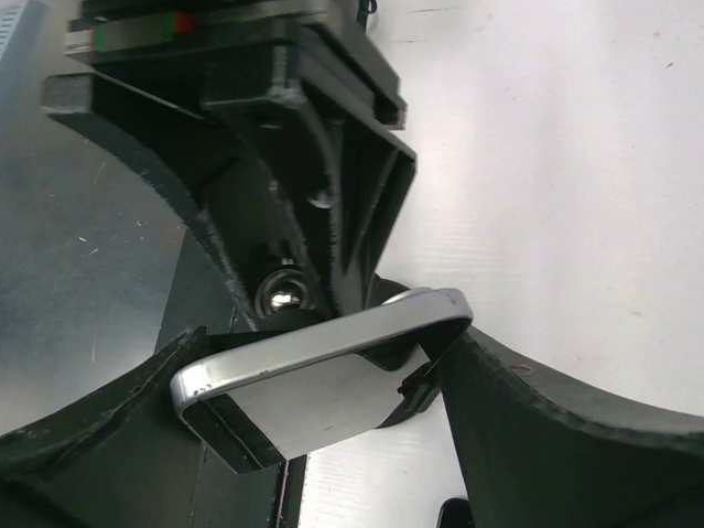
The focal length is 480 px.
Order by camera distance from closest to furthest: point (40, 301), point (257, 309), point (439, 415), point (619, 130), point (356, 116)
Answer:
point (356, 116) → point (257, 309) → point (439, 415) → point (619, 130) → point (40, 301)

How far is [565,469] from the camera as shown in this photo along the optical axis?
0.230 ft

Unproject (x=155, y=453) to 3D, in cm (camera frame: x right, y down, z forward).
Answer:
(-4.1, 4.0, 9.7)

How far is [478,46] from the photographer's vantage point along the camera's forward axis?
46.7 centimetres

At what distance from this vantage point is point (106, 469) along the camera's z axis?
2.96 inches

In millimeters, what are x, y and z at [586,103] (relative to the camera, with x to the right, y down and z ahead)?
(204, -140, 423)

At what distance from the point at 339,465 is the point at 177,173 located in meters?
0.269

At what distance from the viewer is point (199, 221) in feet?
0.521

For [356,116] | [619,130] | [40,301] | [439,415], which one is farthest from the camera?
[40,301]

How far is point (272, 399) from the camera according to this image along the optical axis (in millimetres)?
109

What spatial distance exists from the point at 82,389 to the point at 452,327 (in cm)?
39.5

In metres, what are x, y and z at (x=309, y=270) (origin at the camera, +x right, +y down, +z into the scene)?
(-0.015, 0.002, 0.163)

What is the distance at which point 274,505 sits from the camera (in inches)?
13.40

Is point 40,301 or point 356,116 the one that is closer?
point 356,116

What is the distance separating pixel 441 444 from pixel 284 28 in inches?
12.13

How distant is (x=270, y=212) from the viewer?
189mm

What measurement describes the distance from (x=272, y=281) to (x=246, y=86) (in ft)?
0.320

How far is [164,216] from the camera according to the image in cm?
45.3

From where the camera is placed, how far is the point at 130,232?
1.484 ft

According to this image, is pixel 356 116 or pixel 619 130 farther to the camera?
pixel 619 130

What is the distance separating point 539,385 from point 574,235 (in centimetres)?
32.5

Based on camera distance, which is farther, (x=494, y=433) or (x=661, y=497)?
(x=494, y=433)

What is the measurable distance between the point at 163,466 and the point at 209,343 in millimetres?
43
